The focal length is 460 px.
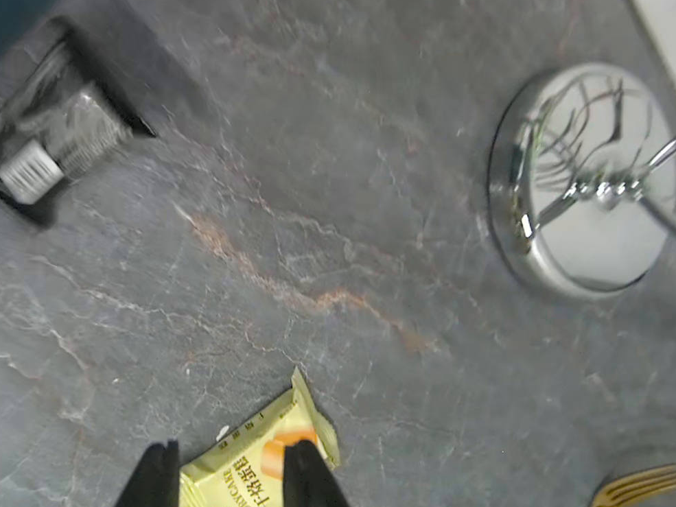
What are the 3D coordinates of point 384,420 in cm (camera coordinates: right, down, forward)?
(2.3, 9.0, 29.7)

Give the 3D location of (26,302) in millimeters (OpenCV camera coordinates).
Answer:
(-141, 22, 187)

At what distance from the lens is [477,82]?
30.7cm

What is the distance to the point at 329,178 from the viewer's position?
261 millimetres

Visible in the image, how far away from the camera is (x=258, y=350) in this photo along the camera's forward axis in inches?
9.84

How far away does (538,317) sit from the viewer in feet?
1.16

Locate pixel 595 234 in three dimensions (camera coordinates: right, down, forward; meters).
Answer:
(0.158, -0.014, 0.341)

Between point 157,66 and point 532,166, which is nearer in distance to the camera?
point 157,66

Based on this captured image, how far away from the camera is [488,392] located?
337 millimetres

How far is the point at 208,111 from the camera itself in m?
0.22

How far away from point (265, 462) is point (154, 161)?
0.15m

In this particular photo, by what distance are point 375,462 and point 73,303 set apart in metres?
0.20

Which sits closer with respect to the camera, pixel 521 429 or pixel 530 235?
pixel 530 235

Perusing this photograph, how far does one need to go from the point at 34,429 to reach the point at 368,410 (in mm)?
181

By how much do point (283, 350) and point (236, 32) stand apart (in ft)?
0.53

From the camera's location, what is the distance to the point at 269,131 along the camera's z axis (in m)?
0.24

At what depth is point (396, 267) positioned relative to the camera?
11.42 inches

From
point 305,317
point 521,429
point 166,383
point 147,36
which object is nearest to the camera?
point 147,36

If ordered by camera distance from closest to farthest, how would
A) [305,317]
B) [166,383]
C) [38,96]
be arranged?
1. [38,96]
2. [166,383]
3. [305,317]

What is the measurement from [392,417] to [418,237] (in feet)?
0.33

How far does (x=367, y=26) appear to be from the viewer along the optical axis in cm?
26.2

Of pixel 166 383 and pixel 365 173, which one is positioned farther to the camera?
pixel 365 173

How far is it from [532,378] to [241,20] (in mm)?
287
